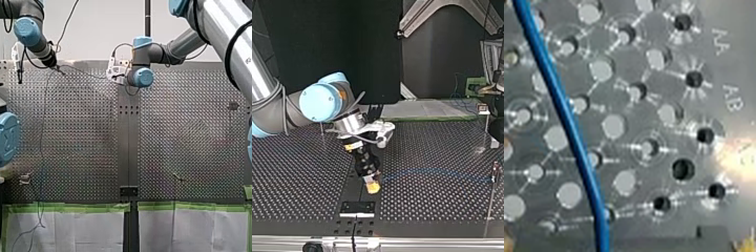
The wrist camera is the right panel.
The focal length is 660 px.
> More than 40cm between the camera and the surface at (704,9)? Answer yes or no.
no
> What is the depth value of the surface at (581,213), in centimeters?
22.3cm
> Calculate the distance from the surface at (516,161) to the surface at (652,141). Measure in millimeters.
47mm
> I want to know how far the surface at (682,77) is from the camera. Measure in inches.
9.0in
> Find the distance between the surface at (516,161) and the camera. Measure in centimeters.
22.1cm
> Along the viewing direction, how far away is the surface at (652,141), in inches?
9.0in
